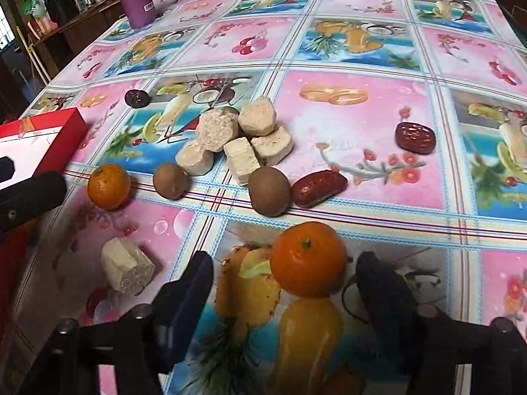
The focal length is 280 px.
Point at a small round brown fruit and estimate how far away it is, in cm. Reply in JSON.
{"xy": [268, 188], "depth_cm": 14.2}
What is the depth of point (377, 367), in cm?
9.9
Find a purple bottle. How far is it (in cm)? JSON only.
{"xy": [134, 12], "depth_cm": 42.0}
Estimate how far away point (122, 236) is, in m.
0.158
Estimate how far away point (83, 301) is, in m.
0.131
